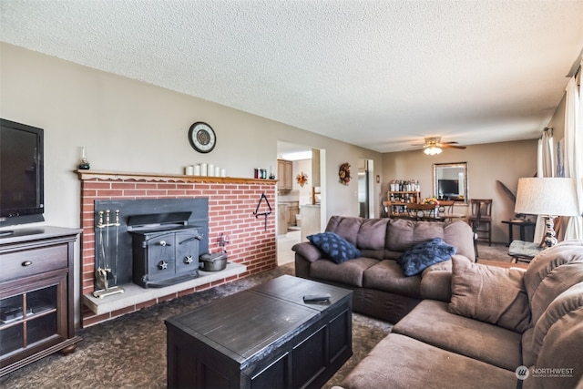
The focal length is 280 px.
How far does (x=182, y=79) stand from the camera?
2799 mm

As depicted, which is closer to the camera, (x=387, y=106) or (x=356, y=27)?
(x=356, y=27)

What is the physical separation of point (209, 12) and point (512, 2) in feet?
5.98

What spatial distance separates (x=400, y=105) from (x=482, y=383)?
3.22 m

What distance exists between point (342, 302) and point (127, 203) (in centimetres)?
222

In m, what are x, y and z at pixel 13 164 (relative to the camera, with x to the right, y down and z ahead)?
(-1.92, -0.21, 1.90)

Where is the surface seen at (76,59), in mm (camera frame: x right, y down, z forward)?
(-1841, -1157, 2373)

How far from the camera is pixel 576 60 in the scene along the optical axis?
7.76ft

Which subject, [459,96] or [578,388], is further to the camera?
[459,96]

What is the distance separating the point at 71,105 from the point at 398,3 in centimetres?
270

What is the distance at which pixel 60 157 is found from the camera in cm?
236

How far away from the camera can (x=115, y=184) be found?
2.65 meters

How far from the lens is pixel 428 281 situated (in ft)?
6.95

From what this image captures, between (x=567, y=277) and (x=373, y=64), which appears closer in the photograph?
(x=567, y=277)

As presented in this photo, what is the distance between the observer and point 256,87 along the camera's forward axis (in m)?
3.01

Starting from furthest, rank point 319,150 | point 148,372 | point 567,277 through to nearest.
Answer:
1. point 319,150
2. point 148,372
3. point 567,277

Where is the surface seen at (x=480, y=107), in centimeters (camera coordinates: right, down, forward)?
(254, -116, 371)

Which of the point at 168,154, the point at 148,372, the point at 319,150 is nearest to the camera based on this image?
the point at 148,372

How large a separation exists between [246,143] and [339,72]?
5.86ft

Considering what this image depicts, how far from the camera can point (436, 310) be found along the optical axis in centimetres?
184

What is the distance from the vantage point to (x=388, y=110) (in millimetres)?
3877

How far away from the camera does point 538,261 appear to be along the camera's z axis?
61.6 inches

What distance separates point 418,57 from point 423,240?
5.85ft
